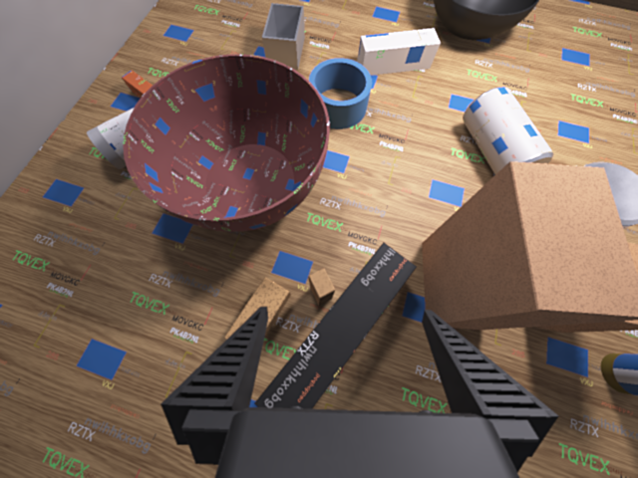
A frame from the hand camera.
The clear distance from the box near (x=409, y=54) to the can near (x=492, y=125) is 12.2 centimetres.
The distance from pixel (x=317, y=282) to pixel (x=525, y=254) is 17.8 centimetres.
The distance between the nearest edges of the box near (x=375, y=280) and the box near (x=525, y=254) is 2.7 centimetres.
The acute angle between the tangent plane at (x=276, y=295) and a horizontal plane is 0 degrees.
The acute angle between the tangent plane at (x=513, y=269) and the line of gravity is 0 degrees.
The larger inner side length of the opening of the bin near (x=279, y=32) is 7.6 centimetres.
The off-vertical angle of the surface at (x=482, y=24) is 12 degrees.
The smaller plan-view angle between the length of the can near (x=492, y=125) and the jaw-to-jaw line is 71 degrees.
